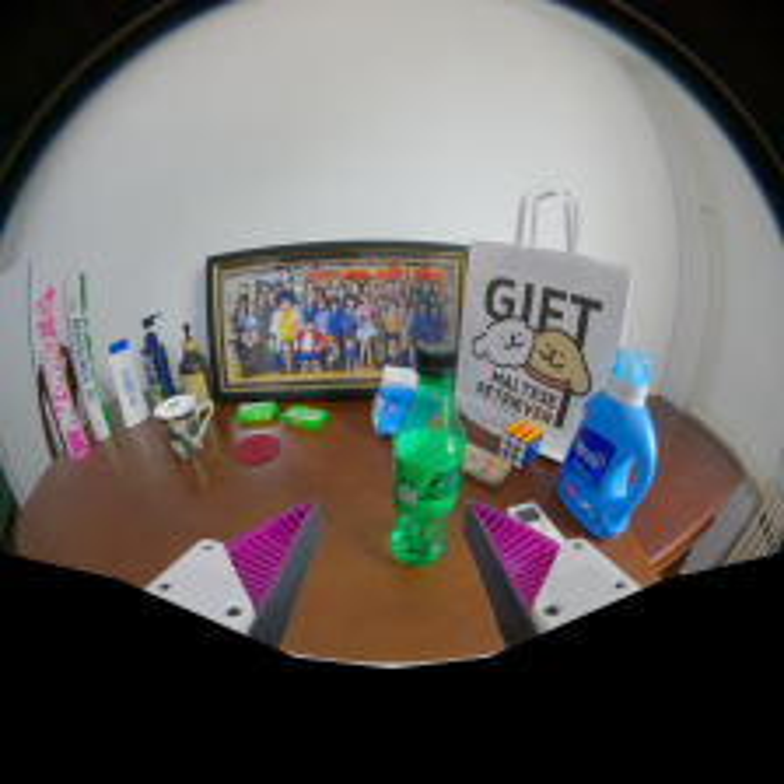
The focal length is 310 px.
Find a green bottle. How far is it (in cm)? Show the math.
Position in the image: (425, 481)
Edge pixels: (393, 453), (463, 456)
Apparent size = √((463 − 393)² + (456 − 453)²) = 70 px
Physical size ≈ 5.9 cm
Distance = focal length × physical size / apparent size = 310 × 5.9 / 70 = 26.1 cm
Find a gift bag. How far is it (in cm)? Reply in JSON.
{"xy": [544, 344], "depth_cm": 45.4}
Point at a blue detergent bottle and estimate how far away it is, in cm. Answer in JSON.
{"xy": [614, 456], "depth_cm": 29.8}
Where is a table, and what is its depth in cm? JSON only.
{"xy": [369, 603], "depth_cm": 26.2}
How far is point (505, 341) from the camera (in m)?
0.51
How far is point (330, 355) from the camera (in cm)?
67.0
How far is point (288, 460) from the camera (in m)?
0.49
